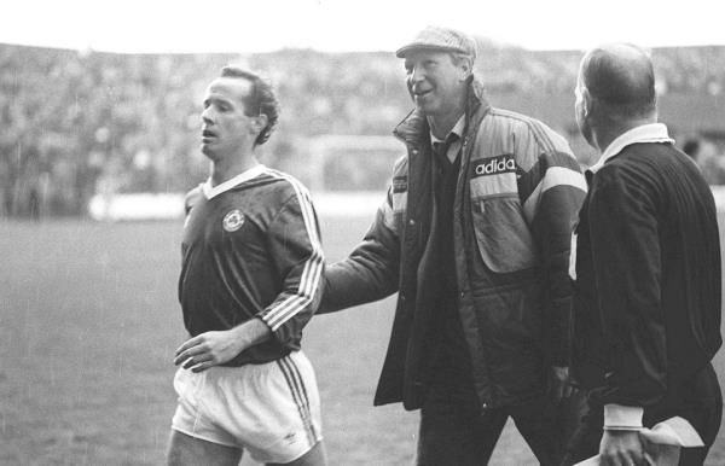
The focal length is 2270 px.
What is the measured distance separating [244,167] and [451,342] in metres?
0.92

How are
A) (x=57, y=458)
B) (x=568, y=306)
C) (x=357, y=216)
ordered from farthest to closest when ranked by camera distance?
(x=357, y=216)
(x=57, y=458)
(x=568, y=306)

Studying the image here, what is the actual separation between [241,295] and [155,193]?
214 ft

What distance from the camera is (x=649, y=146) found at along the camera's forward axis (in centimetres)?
567

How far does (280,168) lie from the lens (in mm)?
79437

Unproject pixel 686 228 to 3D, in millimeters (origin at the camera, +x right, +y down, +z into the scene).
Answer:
(795, -10, 5570)

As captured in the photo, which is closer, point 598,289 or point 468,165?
point 598,289

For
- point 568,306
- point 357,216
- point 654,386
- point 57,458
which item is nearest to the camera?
point 654,386

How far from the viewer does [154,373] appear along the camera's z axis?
17.6 meters

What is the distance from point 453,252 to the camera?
7.18 m

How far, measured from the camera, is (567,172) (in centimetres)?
707

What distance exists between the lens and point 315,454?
7215mm

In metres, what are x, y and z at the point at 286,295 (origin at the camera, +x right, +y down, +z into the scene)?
(-0.23, 0.19, 7.07)

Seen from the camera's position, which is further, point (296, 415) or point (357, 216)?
point (357, 216)

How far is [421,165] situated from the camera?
7367 mm

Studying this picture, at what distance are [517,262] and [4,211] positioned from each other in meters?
63.8

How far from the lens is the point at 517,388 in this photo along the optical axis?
22.6 feet

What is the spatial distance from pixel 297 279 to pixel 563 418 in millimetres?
934

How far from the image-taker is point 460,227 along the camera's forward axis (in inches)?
277

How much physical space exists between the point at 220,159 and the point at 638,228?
2400 mm

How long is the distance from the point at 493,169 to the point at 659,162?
4.93 ft

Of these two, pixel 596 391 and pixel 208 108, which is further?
pixel 208 108

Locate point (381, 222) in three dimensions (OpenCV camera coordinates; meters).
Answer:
(0.07, -0.04, 7.98)
